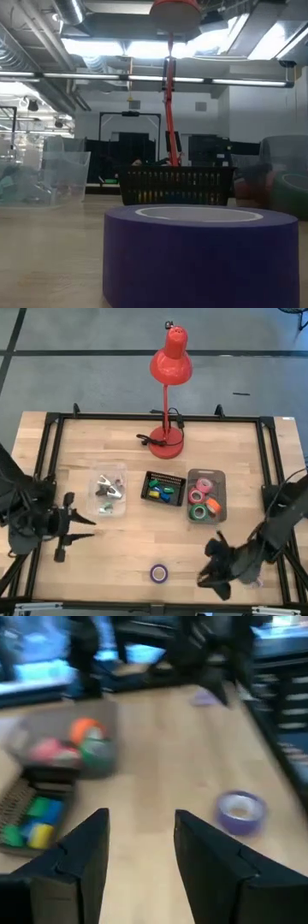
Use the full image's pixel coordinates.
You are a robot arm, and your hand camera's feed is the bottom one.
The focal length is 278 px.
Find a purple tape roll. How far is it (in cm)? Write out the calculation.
Pixel: (240, 812)
Edge pixels: (216, 811), (265, 815)
Size in pixels = √((265 − 216)² + (815 − 811)²) = 49 px
Actual size ≈ 6.3 cm
Depth = focal length × actual size / size in pixels = 278 × 6.3 / 49 = 35.7 cm
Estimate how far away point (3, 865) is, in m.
0.403
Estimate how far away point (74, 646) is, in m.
0.644
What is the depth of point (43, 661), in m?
3.151
